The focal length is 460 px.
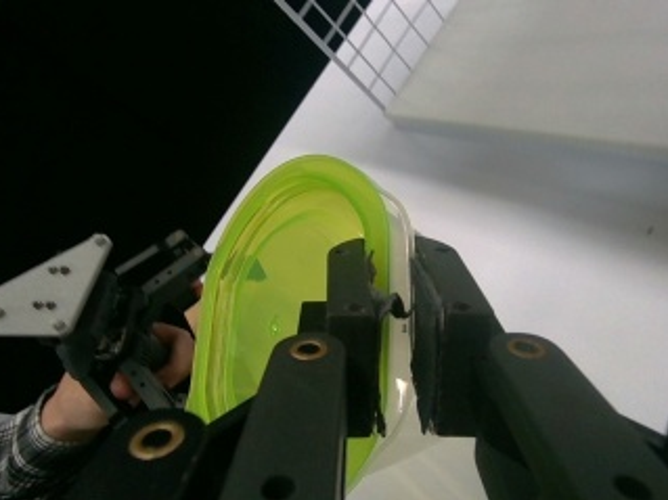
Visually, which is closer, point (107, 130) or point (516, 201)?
point (516, 201)

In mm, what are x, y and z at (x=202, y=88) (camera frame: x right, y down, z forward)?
(-304, -374, 1063)

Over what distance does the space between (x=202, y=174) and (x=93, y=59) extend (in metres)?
0.325

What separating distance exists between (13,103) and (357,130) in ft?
2.779

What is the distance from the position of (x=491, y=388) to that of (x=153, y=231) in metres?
1.158

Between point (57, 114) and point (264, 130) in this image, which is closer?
point (57, 114)

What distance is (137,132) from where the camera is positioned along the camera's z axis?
3.404 ft

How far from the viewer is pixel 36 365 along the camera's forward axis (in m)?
1.140

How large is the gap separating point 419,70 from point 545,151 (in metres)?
0.146

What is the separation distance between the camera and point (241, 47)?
106.8 cm

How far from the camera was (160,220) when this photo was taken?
1.127 meters

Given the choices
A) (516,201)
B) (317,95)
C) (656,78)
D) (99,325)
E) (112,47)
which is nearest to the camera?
(656,78)

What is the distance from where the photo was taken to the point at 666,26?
22.1 centimetres

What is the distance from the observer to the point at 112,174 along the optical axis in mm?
1045

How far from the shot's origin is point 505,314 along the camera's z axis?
0.231 meters

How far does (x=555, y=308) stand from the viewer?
0.214 meters

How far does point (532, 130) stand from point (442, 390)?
0.217 meters

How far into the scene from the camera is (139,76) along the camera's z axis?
0.998m

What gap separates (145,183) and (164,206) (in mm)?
70

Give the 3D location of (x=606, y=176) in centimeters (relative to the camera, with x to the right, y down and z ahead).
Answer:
(13.8, -3.7, 22.5)

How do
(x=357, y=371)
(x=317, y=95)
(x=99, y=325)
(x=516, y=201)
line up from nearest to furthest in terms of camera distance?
(x=357, y=371)
(x=516, y=201)
(x=99, y=325)
(x=317, y=95)

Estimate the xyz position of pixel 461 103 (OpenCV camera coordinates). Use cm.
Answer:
(8.7, -10.0, 30.7)

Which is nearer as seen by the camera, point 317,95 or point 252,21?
point 317,95
